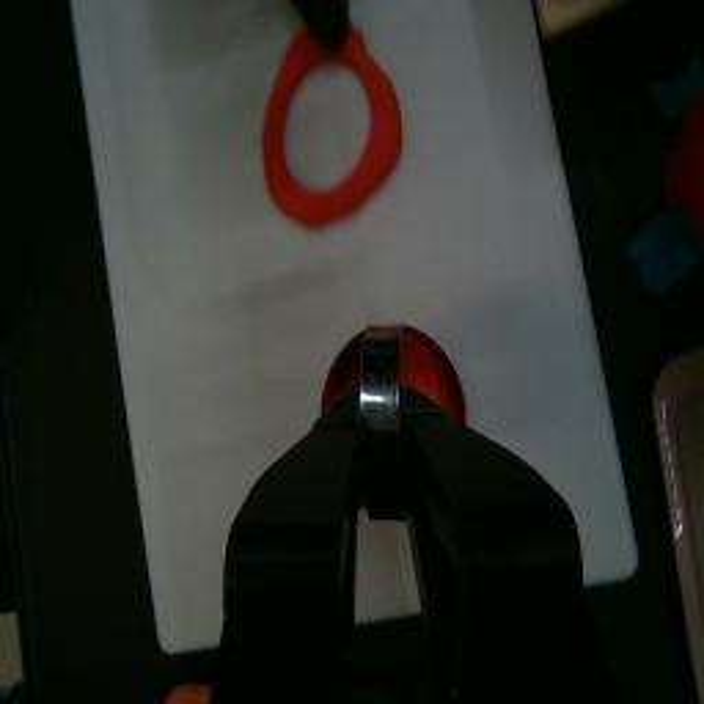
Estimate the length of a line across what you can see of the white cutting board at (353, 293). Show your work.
True size ≈ 29.6 cm
Edge pixels: (118, 327), (578, 262)
Size in the image = √((578 − 118)² + (327 − 262)²) = 465 px
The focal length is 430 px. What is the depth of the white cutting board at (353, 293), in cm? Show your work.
Distance from the camera = focal length × true size ÷ size in the image = 430 × 29.6 ÷ 465 = 27.4 cm
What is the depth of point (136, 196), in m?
0.303
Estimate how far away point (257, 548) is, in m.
0.071
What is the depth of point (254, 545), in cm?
7.2
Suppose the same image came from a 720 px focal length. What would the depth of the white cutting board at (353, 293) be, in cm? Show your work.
Distance from the camera = focal length × true size ÷ size in the image = 720 × 29.6 ÷ 465 = 45.8 cm
